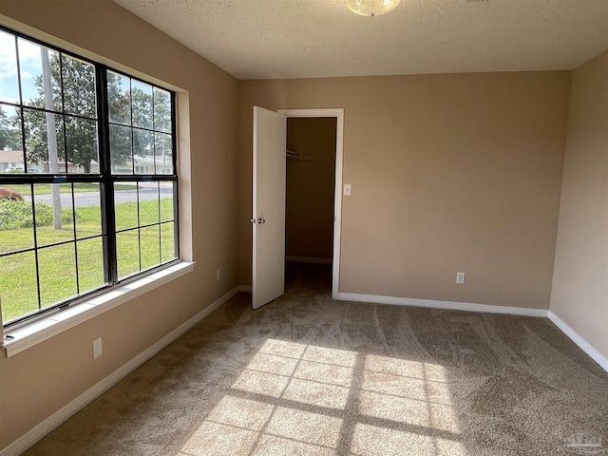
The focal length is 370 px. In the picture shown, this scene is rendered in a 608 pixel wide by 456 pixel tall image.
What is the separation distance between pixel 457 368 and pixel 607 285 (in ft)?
4.18

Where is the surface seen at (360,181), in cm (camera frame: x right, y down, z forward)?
(59, -48, 393)

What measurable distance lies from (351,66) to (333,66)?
6.4 inches

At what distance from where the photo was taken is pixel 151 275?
283 cm

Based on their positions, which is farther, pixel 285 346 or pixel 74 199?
pixel 285 346

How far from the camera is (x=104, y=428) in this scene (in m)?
1.98

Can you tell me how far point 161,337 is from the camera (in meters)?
2.89

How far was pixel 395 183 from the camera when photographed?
12.7 ft

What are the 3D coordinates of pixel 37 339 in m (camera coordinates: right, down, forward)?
(-1.31, 0.55, 1.84)

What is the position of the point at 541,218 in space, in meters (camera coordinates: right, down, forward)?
(2.30, -0.10, 3.63)

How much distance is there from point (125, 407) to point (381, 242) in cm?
273

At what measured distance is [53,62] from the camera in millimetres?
2010

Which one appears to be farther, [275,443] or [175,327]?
[175,327]

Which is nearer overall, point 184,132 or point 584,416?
point 584,416

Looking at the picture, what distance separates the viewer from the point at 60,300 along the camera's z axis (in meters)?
2.13

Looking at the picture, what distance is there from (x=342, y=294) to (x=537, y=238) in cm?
202

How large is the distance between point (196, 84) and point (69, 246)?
1.74 metres

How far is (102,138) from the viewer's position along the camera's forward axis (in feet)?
7.64

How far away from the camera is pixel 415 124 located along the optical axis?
3.75 metres

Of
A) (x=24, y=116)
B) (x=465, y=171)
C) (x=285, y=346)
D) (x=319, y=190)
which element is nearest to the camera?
(x=24, y=116)

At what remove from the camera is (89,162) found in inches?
89.0

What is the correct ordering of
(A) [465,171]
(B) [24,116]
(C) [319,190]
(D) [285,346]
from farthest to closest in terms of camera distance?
(C) [319,190]
(A) [465,171]
(D) [285,346]
(B) [24,116]

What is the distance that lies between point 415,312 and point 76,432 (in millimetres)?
2962
